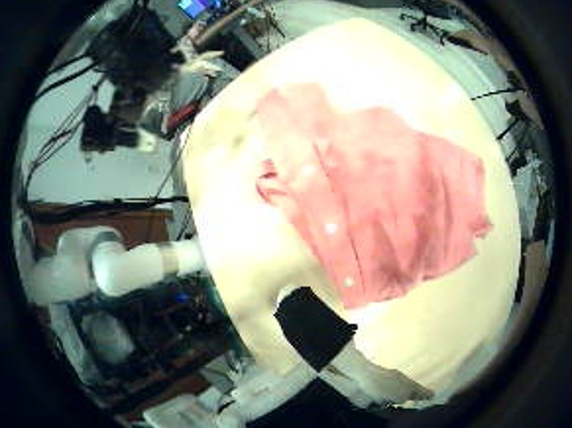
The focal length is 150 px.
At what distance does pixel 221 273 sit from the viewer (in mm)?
339

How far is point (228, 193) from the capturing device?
0.323 m

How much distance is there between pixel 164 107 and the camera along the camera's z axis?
2.353ft

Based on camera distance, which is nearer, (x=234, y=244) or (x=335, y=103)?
(x=335, y=103)

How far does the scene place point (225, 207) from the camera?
1.077ft

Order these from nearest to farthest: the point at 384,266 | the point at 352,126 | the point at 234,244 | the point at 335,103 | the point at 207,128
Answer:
the point at 384,266
the point at 352,126
the point at 335,103
the point at 234,244
the point at 207,128

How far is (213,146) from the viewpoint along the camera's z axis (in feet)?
1.149

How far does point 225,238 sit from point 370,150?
33.4cm

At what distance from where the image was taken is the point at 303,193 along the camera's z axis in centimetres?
17.9

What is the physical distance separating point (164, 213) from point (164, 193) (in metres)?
0.254

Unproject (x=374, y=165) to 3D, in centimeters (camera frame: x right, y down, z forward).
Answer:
(11.5, -6.1, 16.9)

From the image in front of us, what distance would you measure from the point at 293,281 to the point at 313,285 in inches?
1.46

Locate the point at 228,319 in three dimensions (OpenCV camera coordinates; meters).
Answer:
(-0.180, 0.342, 0.401)

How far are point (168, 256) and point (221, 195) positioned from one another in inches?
7.81

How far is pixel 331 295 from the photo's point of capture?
23.7cm

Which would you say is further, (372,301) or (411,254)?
(372,301)

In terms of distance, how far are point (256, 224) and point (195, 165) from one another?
277 millimetres

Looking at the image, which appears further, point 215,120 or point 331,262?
point 215,120

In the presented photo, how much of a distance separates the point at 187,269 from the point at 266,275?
22.1 cm

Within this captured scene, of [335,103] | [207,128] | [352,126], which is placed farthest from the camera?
[207,128]

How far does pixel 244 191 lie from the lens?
30.6 cm

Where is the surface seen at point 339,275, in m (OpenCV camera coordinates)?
(0.069, 0.081, 0.180)

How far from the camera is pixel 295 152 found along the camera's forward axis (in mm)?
190
